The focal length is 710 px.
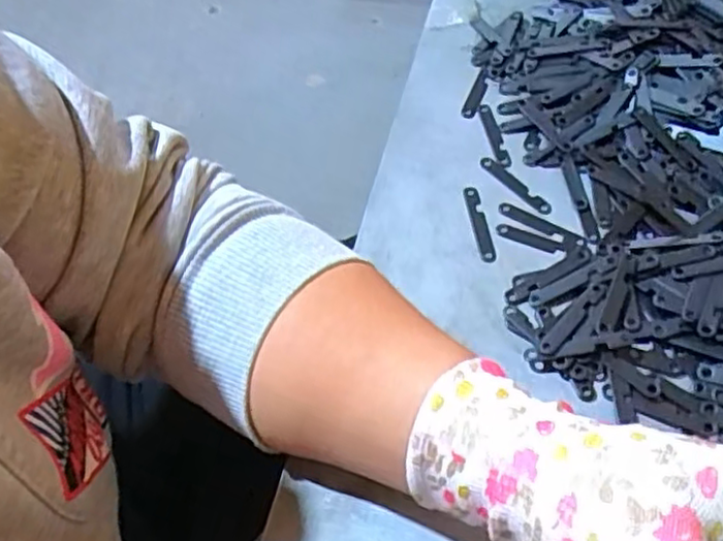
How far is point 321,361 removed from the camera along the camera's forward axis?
28.1 centimetres

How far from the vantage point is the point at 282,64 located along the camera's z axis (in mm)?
1771

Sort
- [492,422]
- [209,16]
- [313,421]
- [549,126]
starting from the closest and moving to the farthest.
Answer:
[492,422], [313,421], [549,126], [209,16]

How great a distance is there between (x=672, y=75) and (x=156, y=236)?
0.32 m

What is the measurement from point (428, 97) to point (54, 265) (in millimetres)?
258

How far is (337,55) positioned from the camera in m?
1.61

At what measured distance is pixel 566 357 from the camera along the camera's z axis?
34.6 centimetres

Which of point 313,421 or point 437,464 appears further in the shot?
point 313,421

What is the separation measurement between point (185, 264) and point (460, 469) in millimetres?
149

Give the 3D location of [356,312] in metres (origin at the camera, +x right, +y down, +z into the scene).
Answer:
(-0.002, 0.017, 0.289)

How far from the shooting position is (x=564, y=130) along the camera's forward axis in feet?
1.41

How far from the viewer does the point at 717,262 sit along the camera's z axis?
1.192ft

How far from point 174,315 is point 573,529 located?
18.6cm

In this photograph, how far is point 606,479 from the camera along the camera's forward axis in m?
0.21

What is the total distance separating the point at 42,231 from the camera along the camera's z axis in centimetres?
28.2

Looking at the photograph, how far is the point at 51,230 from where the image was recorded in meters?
0.28

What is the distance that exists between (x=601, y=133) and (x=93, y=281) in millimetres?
298

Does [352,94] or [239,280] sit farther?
[352,94]

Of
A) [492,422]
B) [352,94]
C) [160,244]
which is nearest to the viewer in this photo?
[492,422]

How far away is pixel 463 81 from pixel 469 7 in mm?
77

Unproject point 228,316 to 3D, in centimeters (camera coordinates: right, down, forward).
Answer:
(-5.6, 1.9, 30.0)

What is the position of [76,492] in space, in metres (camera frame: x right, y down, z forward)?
(-0.112, 0.087, 0.279)
